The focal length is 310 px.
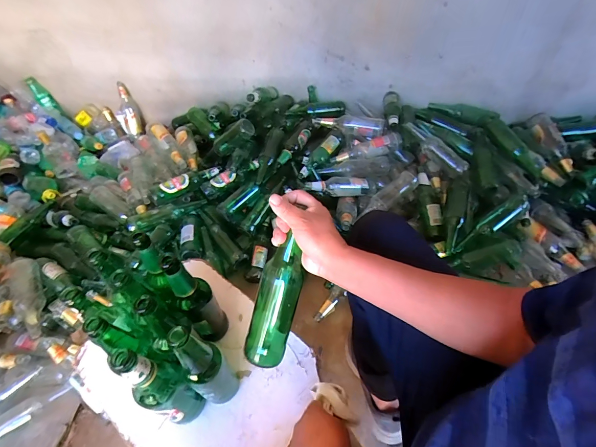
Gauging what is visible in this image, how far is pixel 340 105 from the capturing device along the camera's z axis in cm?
128.0

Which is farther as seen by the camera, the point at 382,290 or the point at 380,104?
the point at 380,104

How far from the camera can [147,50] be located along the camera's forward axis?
46.22 inches

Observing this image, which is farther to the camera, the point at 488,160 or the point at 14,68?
the point at 14,68

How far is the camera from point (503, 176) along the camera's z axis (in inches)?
40.59

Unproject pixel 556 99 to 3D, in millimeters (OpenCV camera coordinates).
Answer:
(1062, -506, 1285)

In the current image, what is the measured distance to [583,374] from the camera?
0.703 ft

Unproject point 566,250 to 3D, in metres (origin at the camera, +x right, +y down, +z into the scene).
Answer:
(0.809, 0.082, 0.945)

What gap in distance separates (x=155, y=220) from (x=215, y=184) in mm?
230

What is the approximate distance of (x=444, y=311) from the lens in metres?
0.397

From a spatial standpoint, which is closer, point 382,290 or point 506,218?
point 382,290

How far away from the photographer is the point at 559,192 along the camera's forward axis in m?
1.033

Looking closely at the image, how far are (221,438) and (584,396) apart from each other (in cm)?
53.6

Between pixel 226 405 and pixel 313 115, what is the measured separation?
1.026m

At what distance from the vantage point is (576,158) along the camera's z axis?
107.4 cm

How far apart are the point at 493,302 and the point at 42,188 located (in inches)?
60.18

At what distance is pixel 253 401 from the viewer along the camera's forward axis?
0.578m

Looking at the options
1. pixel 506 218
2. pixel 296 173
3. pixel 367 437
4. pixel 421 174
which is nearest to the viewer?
pixel 367 437

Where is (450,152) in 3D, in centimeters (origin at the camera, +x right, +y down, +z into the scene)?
(52.5, -24.3, 107.7)

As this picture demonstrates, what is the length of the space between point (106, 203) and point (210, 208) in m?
0.344

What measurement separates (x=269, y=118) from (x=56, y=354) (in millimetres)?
973

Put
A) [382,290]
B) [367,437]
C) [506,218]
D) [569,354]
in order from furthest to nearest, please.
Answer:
[506,218] → [367,437] → [382,290] → [569,354]

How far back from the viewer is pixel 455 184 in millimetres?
1009
